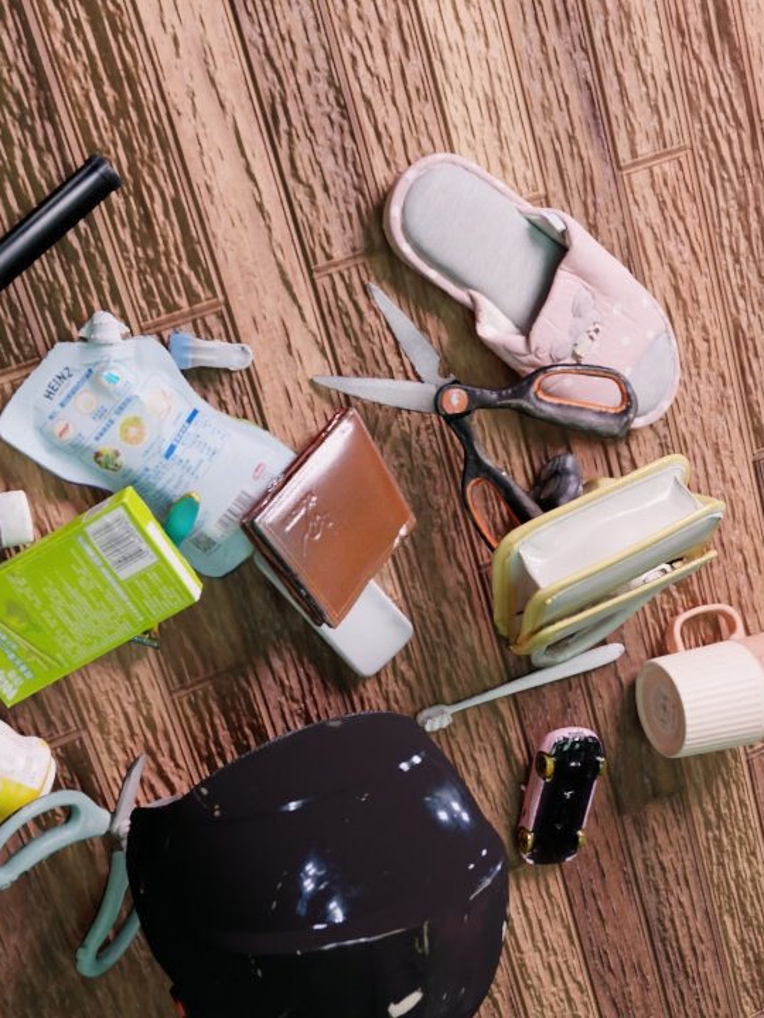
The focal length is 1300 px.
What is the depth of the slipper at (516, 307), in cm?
92.6
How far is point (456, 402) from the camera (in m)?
0.90
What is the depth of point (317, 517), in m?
0.88
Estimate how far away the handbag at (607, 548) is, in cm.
94.2
